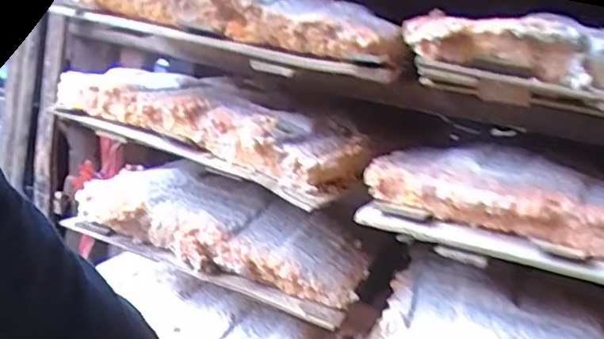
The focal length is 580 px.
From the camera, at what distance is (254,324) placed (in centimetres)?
44.8

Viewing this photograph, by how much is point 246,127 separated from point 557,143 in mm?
201

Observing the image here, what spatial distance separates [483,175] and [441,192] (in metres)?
0.030

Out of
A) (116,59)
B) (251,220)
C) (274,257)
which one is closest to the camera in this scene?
(274,257)

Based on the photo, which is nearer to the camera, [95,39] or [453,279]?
[453,279]

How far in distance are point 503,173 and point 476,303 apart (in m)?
0.094

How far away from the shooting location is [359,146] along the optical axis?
38.6 cm

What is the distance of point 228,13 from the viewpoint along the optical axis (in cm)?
33.6

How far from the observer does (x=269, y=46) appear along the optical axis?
33.9 cm

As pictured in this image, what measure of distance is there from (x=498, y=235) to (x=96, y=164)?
0.343 metres

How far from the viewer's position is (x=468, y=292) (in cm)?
39.6

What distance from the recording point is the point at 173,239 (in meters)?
0.407

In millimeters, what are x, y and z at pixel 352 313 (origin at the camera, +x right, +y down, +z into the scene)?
(39, 110, 442)

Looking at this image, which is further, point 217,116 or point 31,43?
point 31,43

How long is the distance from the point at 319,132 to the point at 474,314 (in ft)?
0.511

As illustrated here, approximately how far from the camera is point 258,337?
437 mm

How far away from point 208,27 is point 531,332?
27.0 cm

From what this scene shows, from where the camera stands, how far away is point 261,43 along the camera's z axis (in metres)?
0.340

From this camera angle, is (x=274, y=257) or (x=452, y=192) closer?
(x=452, y=192)

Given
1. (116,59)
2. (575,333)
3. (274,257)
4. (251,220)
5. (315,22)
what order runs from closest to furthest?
(315,22) < (575,333) < (274,257) < (251,220) < (116,59)

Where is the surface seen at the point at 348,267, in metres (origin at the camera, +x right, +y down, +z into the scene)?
(0.034, 0.072, 0.422)

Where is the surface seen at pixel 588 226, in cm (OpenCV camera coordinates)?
(14.7, 3.0, 29.6)

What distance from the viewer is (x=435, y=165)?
1.163 feet
